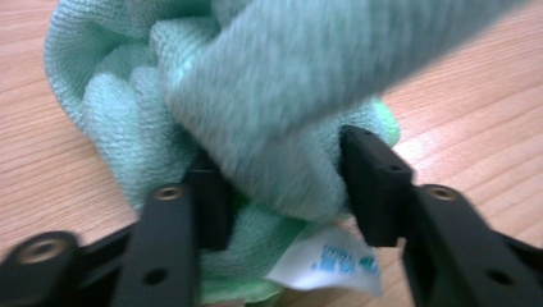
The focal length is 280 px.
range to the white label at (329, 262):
8 cm.
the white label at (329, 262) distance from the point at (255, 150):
4 cm.
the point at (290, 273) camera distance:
8 cm.
